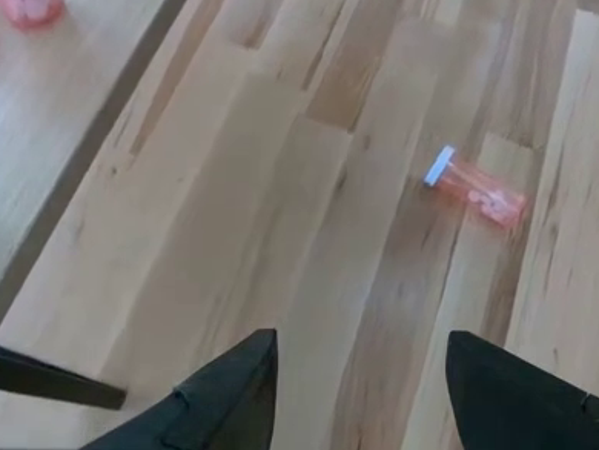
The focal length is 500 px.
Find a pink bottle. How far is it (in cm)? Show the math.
Location: (453, 174)
Opposite edges: (435, 163), (523, 213)
Size in the image = sqrt((523 - 435)^2 + (213 - 163)^2) = 101 px
True size ≈ 6.8 cm
Depth = focal length * true size / size in the image = 500 * 6.8 / 101 = 33.7 cm
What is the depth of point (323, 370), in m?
0.288
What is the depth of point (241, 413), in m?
0.072
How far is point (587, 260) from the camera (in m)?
0.318
